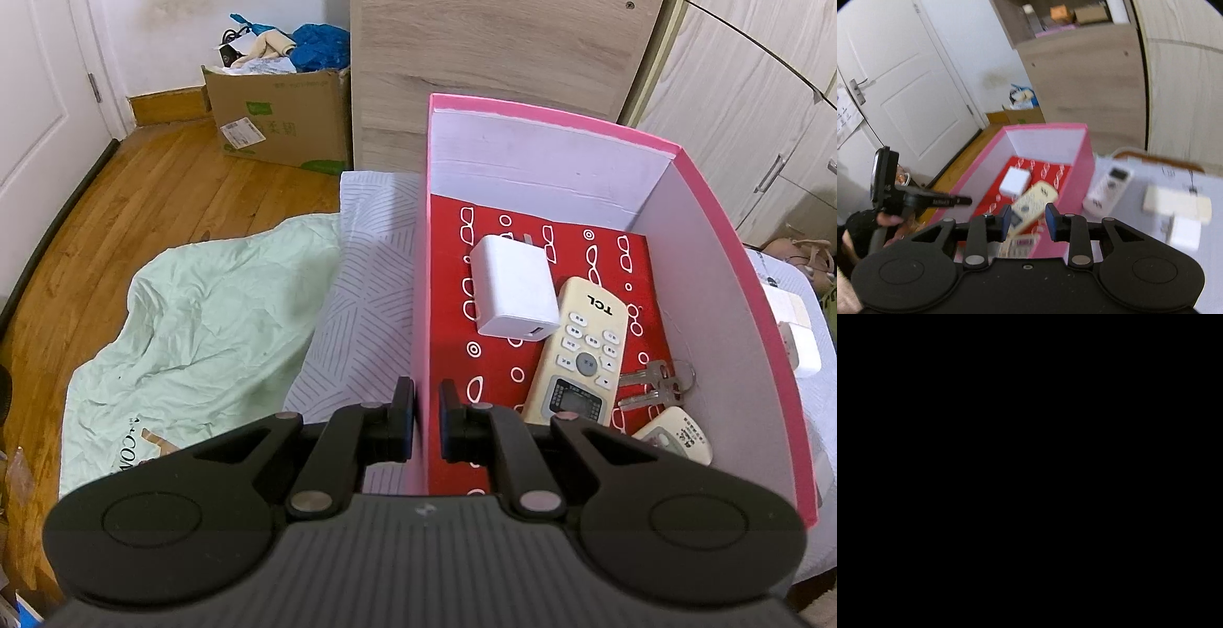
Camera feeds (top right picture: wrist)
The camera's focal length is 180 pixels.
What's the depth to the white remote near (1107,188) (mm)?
307 millimetres
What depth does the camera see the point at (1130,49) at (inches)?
14.8 inches
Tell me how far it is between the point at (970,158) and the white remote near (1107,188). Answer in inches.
45.4 inches
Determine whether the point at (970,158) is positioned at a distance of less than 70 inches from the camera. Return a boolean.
true
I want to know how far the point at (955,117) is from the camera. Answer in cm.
133.7 centimetres
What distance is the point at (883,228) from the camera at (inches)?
7.6 inches
